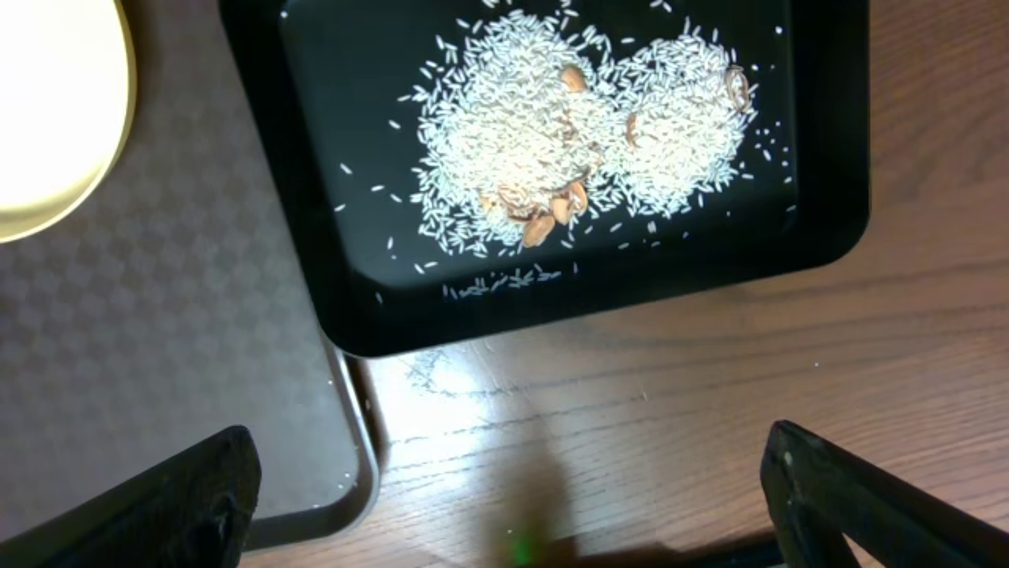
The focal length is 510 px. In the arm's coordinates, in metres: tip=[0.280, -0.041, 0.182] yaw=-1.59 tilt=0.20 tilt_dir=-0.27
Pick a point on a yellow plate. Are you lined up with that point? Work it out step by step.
Yellow plate: at (68, 65)
Where the gripper would land: (483, 264)
Gap right in the picture ≈ -0.199 m
Gap up in the picture ≈ 0.099 m
Picture right, in the arm's axes = (cos(yaw), sin(yaw)) = (cos(-1.59), sin(-1.59)) = (-0.019, -1.000)
Picture up, in the arm's axes = (-sin(yaw), cos(yaw)) = (1.000, -0.019)
Move = gap right × picture right + gap up × picture up = -0.199 × (-0.019, -1.000) + 0.099 × (1.000, -0.019) = (0.103, 0.197) m
New position = tip + move = (0.280, -0.041) + (0.103, 0.197) = (0.383, 0.156) m
Distance to move = √(0.103² + 0.197²) = 0.222 m
Lined up (within 0.02 m)? 0.222 ≥ 0.02, so no
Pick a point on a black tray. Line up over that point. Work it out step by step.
Black tray: at (331, 56)
Where the gripper would land: (483, 264)
Gap right in the picture ≈ -0.074 m
Gap up in the picture ≈ 0.106 m
Picture right, in the arm's axes = (cos(yaw), sin(yaw)) = (cos(-1.59), sin(-1.59)) = (-0.019, -1.000)
Picture up, in the arm's axes = (-sin(yaw), cos(yaw)) = (1.000, -0.019)
Move = gap right × picture right + gap up × picture up = -0.074 × (-0.019, -1.000) + 0.106 × (1.000, -0.019) = (0.107, 0.072) m
New position = tip + move = (0.280, -0.041) + (0.107, 0.072) = (0.387, 0.031) m
Distance to move = √(0.107² + 0.072²) = 0.129 m
Lined up before the move (within 0.02 m)? 0.129 ≥ 0.02, so no
